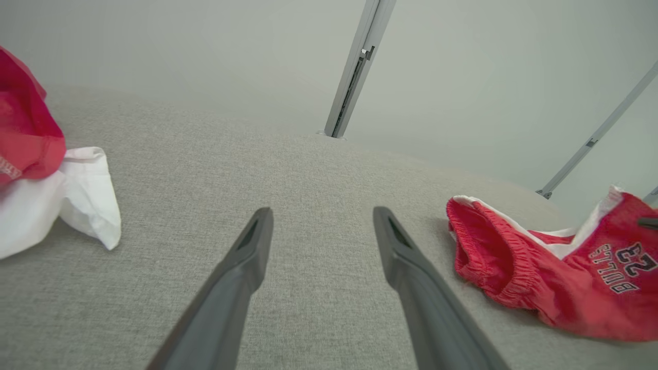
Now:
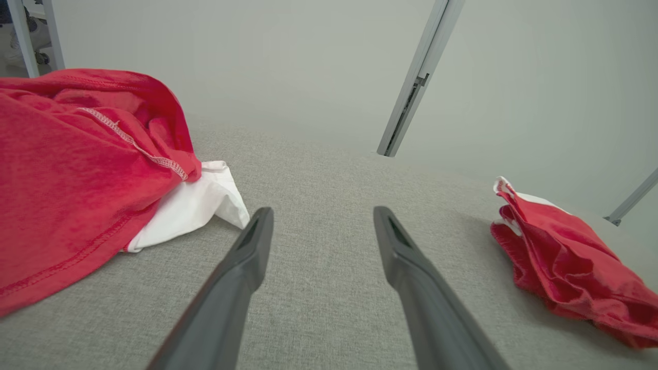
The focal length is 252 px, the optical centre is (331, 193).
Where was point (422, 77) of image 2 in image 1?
[368, 50]
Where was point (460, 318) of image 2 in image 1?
on the gripper
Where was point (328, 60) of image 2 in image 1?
[263, 26]
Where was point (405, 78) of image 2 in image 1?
[350, 51]
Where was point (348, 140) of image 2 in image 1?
[293, 118]
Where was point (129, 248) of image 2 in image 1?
out of view
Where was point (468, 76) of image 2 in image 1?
[414, 50]
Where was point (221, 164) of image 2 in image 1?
[92, 152]
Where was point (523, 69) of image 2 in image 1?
[468, 44]
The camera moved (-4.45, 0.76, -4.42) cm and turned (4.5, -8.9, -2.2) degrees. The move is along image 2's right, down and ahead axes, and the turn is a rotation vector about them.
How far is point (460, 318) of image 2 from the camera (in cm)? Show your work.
In image 1: it moves with the camera, so can't triangulate
Depth by eye: about 6.1 cm
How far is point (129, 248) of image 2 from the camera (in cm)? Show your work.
In image 1: out of view, so can't triangulate
Depth by eye: about 17.5 cm
